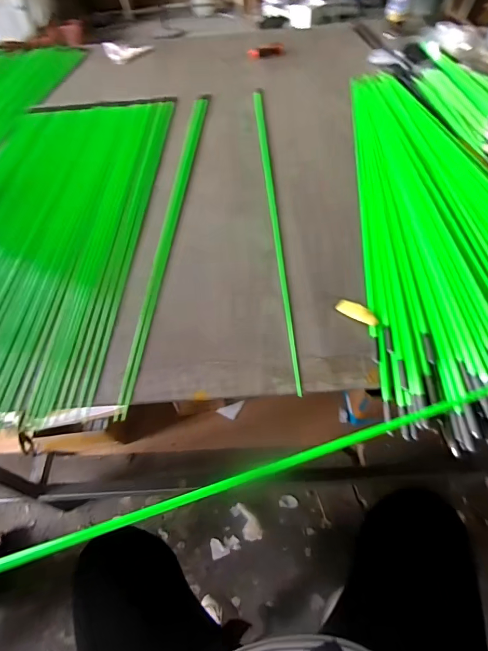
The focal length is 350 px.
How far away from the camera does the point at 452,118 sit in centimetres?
79.0

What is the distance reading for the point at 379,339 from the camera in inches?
18.60

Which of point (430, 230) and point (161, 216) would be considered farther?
point (161, 216)

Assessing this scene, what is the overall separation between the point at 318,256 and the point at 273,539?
858 millimetres

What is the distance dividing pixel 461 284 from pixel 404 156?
0.371m

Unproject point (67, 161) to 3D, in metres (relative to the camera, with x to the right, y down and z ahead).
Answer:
(-0.409, -0.379, 0.815)

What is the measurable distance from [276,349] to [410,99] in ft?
2.619

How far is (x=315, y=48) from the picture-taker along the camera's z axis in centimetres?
115.1

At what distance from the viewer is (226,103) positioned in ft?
3.088

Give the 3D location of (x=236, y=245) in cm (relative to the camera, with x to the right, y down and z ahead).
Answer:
(-1.2, -14.0, 62.0)

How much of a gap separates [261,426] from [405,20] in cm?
138.9

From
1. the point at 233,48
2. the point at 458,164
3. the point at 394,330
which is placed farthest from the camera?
the point at 233,48

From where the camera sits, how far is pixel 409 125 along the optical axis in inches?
31.26

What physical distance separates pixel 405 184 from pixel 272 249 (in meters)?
0.284

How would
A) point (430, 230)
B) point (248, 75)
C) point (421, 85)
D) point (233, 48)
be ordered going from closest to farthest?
point (430, 230) → point (421, 85) → point (248, 75) → point (233, 48)

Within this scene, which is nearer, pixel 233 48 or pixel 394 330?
pixel 394 330

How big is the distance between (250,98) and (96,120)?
409 millimetres

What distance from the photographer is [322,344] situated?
0.484m

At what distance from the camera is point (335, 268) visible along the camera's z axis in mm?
570

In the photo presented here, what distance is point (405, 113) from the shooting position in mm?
836

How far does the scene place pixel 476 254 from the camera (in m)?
0.511

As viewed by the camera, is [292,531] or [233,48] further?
[233,48]

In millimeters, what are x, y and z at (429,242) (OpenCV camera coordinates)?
(285, -128, 541)
